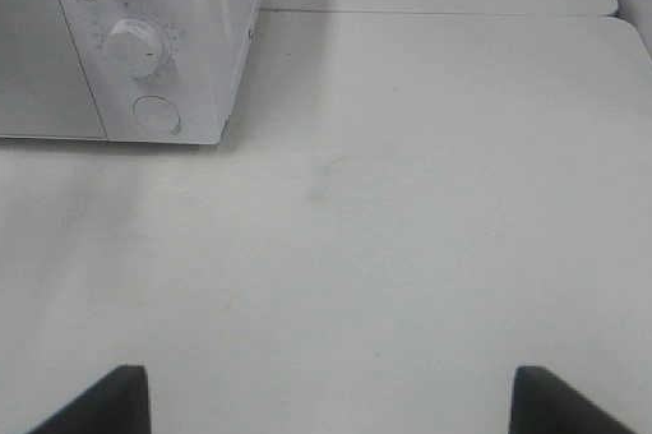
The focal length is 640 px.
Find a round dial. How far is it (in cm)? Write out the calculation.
Pixel: (134, 41)
Opposite edges: (124, 73), (149, 23)
Span in pixels = sqrt((149 - 124)^2 + (73 - 23)^2) = 56 px
Real span ≈ 4.0 cm
Depth = focal length * real span / span in pixels = 640 * 4.0 / 56 = 45.7 cm
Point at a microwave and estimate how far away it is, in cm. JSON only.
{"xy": [44, 50], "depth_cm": 46.8}
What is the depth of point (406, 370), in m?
0.40
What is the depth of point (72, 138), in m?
0.53
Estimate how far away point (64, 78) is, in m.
0.48
